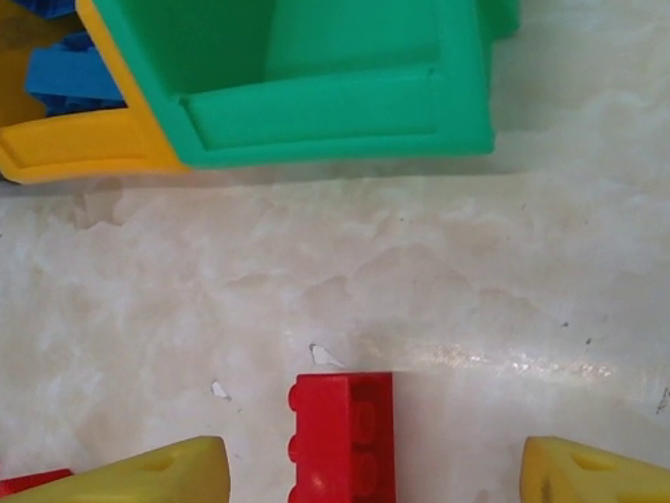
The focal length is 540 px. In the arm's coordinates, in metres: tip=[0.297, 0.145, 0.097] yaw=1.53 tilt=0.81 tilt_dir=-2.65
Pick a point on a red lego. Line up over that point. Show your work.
Red lego: at (342, 481)
Going straight down, the gripper lands at: (503, 427)
Error right in the image ≈ -0.040 m
Error up in the image ≈ -0.015 m
Image right, in the arm's axes = (cos(yaw), sin(yaw)) = (cos(1.53), sin(1.53)) = (0.041, 0.999)
Image up, in the arm's axes = (-sin(yaw), cos(yaw)) = (-0.999, 0.041)
Move = error right × image right + error up × image up = -0.040 × (0.041, 0.999) + (-0.015) × (-0.999, 0.041) = (0.013, -0.041) m
Goal = tip + move = (0.297, 0.145) + (0.013, -0.041) = (0.310, 0.104) m
Length of the move = √(0.013² + (-0.041)²) = 0.043 m
Lined up before moving (within 0.02 m)? 0.043 ≥ 0.02, so no
